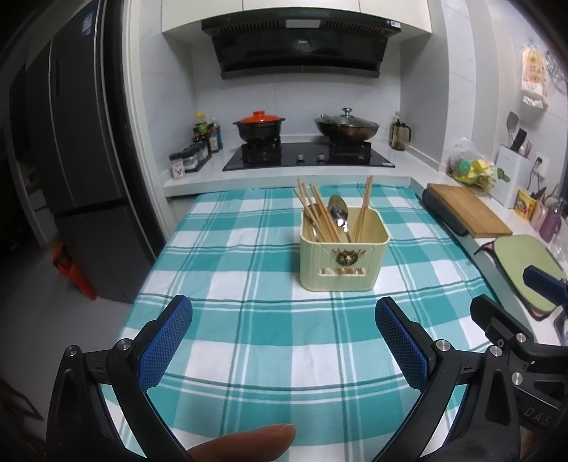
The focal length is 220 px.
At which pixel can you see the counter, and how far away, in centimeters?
(248, 341), 34.0 centimeters

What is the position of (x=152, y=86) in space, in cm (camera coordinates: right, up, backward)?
(-52.0, 59.4, -60.7)

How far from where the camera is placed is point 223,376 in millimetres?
284

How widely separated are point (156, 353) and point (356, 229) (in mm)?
439

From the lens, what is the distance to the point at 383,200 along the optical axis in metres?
0.705

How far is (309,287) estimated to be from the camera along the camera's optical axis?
0.418 metres

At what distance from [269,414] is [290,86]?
1.361 m

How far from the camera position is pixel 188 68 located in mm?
878

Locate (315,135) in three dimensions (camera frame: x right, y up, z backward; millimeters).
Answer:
(197, 591, -1202)

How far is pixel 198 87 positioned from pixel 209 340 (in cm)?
131.1

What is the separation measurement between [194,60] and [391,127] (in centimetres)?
126.8

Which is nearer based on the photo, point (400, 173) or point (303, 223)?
point (303, 223)

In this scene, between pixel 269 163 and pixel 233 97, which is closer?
pixel 269 163

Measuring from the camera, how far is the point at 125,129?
1.870ft

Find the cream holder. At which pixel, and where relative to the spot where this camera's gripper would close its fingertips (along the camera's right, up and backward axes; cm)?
[343,256], offset (10.3, 0.0, -22.7)

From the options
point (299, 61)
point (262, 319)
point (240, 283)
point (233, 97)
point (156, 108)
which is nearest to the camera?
point (262, 319)

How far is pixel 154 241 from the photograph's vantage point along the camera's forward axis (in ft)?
2.871

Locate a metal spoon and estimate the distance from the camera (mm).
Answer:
(337,211), 430 mm

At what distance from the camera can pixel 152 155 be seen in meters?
0.697

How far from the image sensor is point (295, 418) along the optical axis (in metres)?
0.228
